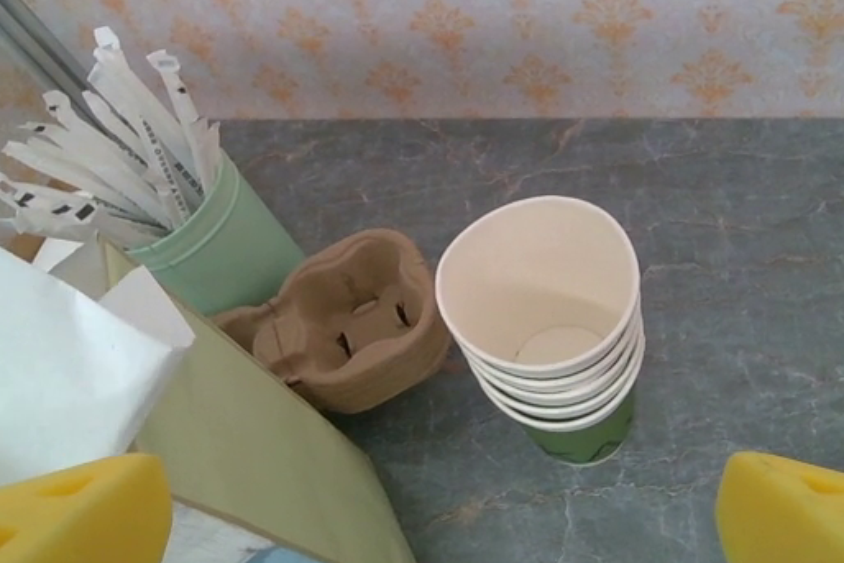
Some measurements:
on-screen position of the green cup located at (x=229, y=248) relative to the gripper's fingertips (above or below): Above.
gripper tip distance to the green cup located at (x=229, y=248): 14.5 inches.
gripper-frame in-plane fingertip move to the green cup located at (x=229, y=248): Left: 5.6 inches / down: 4.8 inches.
